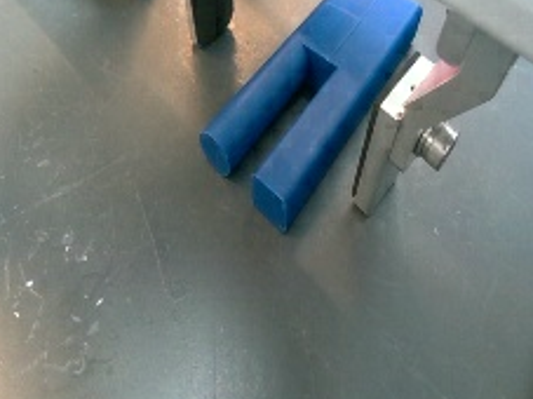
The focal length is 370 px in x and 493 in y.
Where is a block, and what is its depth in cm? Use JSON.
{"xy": [355, 41], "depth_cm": 14.8}
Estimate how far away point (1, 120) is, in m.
0.147
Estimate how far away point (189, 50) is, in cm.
16.7
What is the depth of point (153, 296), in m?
0.115
